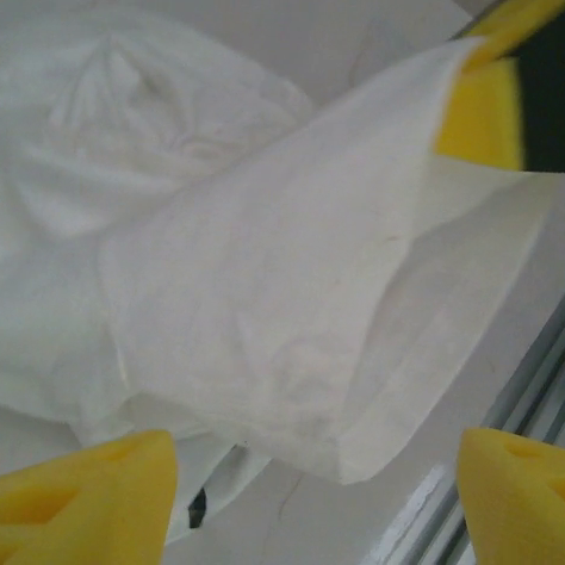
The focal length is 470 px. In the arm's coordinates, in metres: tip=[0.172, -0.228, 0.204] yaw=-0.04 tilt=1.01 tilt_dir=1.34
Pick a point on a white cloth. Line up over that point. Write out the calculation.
White cloth: at (289, 303)
Spot straight below the gripper: (216, 517)
Offset right in the picture ≈ 0.003 m
Offset up in the picture ≈ 0.054 m
Picture right, in the arm's axes = (cos(yaw), sin(yaw)) = (cos(-0.04), sin(-0.04)) = (0.999, -0.040)
Picture up, in the arm's axes = (-sin(yaw), cos(yaw)) = (0.040, 0.999)
Move = offset right · picture right + offset up · picture up = 0.003 · (0.999, -0.040) + 0.054 · (0.040, 0.999) = (0.005, 0.054) m
Target = tip + move = (0.172, -0.228) + (0.005, 0.054) = (0.177, -0.174) m
Distance to move = √(0.005² + 0.054²) = 0.054 m
Lined up before moving (within 0.02 m)? 0.054 ≥ 0.02, so no
